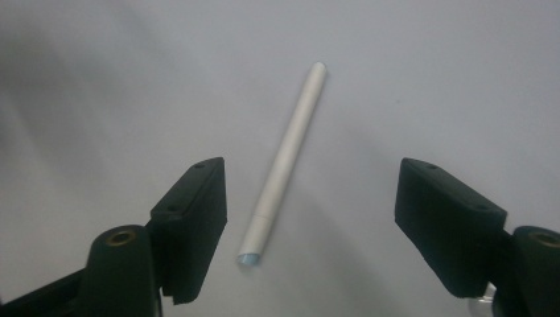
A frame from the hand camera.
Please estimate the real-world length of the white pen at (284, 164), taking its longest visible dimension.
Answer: about 6 in
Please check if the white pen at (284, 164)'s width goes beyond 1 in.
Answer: no
